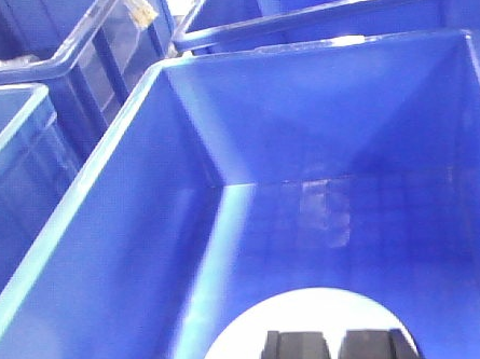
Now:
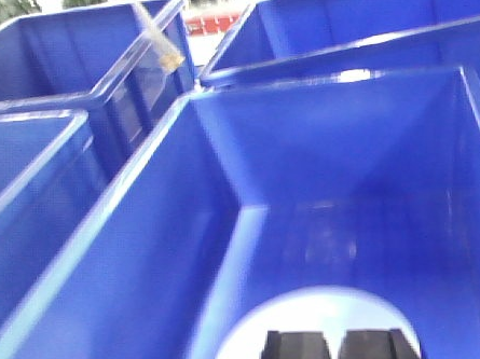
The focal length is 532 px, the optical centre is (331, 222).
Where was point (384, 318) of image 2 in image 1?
[381, 316]
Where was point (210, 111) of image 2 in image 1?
[187, 81]
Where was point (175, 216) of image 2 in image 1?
[151, 204]
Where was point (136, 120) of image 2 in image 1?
[108, 84]
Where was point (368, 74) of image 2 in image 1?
[362, 38]
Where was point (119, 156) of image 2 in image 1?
[89, 128]
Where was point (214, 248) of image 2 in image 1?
[196, 232]
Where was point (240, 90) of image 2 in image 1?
[219, 55]
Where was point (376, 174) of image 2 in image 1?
[372, 148]
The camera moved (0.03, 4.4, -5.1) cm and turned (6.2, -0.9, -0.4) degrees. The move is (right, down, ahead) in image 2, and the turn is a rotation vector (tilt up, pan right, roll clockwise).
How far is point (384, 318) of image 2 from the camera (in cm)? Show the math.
Match in image 1: (381, 316)
Lens distortion: small
With the camera's turn undone = (381, 316) rotated by (-6.2, 0.9, 0.4) degrees = (390, 377)
Parallax in y = 377 - 318 = 59 px
Pixels from centre = 377 - 222 = 155 px
Depth = (focal length * move down - pixels from centre * move ahead) / parallax = (532 * 4.4 - 155 * (-5.1)) / 59 = (2340.8 - (-790.5)) / 59 = 3131.3 / 59 = 53.1 cm
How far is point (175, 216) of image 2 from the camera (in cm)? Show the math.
Match in image 1: (151, 204)
Lens distortion: small
With the camera's turn undone = (151, 204) rotated by (-6.2, 0.9, 0.4) degrees = (160, 260)
Parallax in y = 260 - 216 = 44 px
Pixels from centre = 260 - 222 = 38 px
Depth = (focal length * move down - pixels from centre * move ahead) / parallax = (532 * 4.4 - 38 * (-5.1)) / 44 = (2340.8 - (-193.8)) / 44 = 2534.6 / 44 = 57.6 cm
